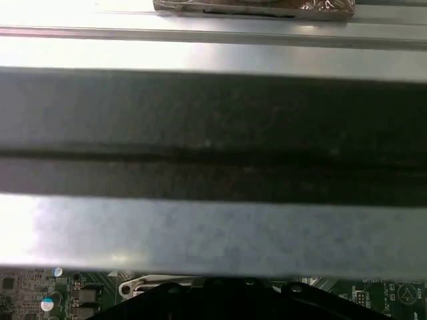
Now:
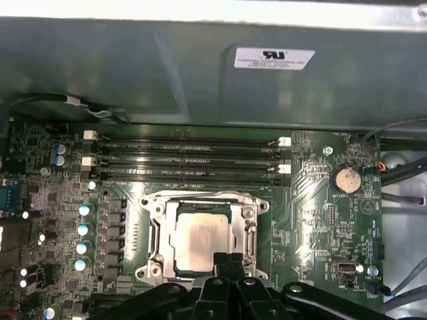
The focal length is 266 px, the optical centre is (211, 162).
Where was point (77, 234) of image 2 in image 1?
out of view
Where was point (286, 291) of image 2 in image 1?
on the gripper
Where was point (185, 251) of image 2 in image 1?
out of view
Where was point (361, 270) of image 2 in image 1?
out of view
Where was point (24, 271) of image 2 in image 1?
out of view
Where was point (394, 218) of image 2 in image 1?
out of view
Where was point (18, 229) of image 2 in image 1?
out of view
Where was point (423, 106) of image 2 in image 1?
out of view
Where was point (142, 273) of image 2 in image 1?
out of view
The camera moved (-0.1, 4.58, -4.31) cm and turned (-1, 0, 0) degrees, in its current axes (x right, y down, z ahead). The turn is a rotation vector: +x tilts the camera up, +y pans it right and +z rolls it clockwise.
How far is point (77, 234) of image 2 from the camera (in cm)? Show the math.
Match in image 1: out of view, so can't triangulate
Estimated depth ~ 20.7 cm
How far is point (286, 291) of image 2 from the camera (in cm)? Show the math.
Match in image 1: it moves with the camera, so can't triangulate
Estimated depth ~ 10.7 cm
